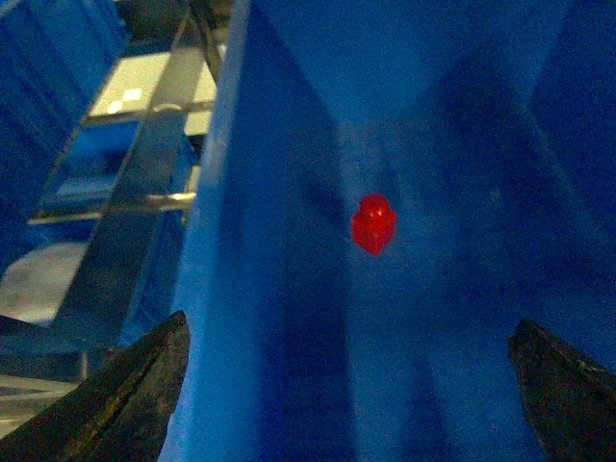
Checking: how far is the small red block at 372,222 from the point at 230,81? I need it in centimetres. About 16.8 centimetres.
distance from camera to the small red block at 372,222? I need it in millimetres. About 353 millimetres.
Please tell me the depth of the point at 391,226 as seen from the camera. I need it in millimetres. About 368 millimetres.
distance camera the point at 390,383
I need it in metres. About 0.308 metres.
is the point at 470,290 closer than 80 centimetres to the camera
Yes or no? Yes.
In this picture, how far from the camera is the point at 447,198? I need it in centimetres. About 41.6 centimetres.
